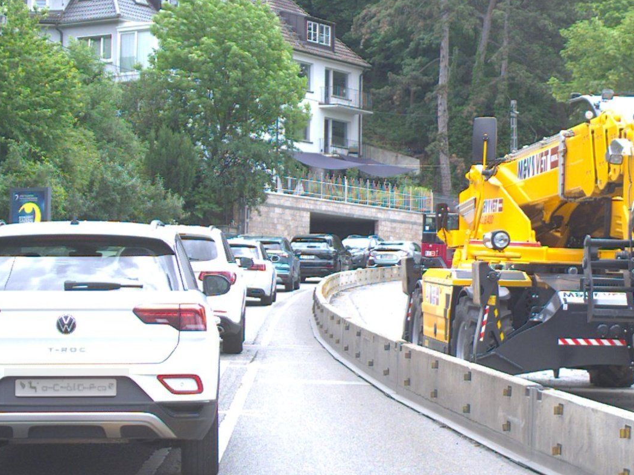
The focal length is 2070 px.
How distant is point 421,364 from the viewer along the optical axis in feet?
63.3

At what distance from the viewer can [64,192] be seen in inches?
2409

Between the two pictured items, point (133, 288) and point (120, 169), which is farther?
point (120, 169)

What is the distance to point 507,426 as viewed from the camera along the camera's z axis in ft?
49.9

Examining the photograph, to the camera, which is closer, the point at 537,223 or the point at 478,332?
the point at 478,332

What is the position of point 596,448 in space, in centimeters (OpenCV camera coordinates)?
(169, 127, 1252)

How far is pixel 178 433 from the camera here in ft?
37.5

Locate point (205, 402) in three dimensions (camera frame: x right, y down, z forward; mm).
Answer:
(-618, 912, 11426)

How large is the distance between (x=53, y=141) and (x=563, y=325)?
50.0m

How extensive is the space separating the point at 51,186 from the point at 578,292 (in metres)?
47.8

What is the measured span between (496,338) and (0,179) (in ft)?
155

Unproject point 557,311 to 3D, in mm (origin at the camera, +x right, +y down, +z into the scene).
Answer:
(2123, 650, 18330)

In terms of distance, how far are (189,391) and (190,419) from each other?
0.20 m

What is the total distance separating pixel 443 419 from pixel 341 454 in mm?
3299

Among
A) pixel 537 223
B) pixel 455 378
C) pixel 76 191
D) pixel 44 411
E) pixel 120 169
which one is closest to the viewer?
pixel 44 411

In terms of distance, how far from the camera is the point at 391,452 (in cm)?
1442

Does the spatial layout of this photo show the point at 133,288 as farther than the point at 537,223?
No

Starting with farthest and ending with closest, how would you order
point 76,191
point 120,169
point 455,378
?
point 120,169
point 76,191
point 455,378

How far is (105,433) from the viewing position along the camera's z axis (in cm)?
1126

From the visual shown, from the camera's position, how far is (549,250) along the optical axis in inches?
768

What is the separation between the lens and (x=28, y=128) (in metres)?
66.5

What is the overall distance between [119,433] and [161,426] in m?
0.23

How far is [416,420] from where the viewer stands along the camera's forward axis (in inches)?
670
